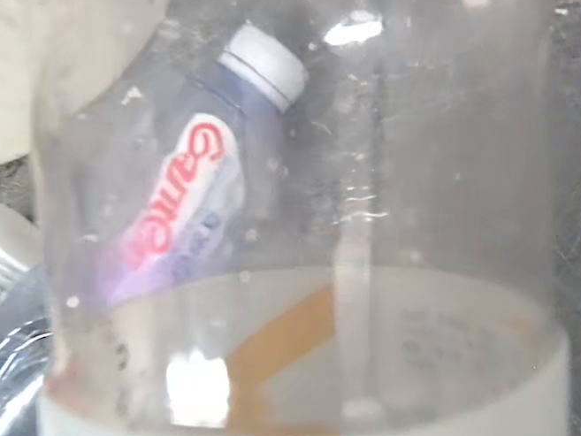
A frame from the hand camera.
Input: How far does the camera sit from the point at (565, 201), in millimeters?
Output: 194 millimeters
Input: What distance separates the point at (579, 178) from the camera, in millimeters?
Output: 194 millimeters
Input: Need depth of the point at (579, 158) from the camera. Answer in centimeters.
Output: 19.6 centimeters
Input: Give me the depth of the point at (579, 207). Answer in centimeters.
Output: 19.2 centimeters
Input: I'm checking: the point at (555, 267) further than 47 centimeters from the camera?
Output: No
